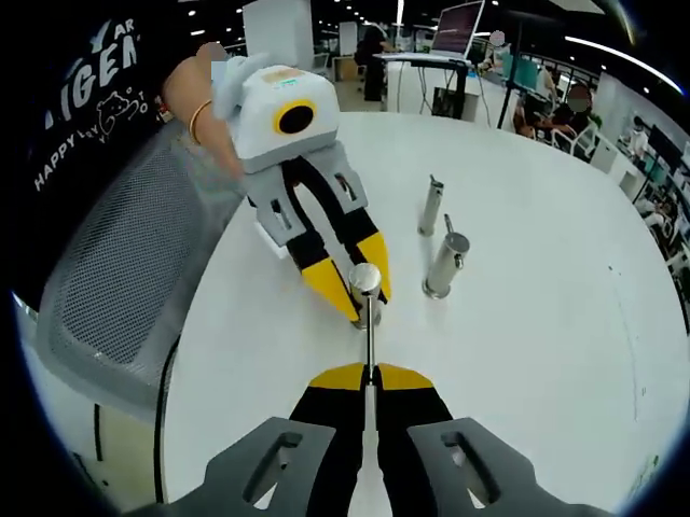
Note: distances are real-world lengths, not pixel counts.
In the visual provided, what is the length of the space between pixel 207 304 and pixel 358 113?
1.765ft

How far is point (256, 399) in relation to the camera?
5.73 inches

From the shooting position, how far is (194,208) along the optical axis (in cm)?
27.0

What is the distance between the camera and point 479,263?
0.217 meters

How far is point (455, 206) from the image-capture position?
0.270 m

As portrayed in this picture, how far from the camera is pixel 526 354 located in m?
0.156

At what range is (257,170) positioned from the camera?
140 mm

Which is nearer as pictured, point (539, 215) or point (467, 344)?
point (467, 344)

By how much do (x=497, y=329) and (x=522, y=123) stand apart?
231.2 centimetres

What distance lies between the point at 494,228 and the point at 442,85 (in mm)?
1943

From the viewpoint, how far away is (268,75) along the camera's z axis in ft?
0.311

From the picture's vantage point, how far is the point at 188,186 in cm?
25.2

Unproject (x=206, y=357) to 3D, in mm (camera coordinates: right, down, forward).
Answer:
(-142, 87, 163)

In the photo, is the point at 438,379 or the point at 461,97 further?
the point at 461,97

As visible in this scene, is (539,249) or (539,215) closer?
(539,249)

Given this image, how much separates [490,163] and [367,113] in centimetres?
32.8

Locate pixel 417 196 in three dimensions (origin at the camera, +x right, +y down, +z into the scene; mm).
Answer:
(75, -85, 280)

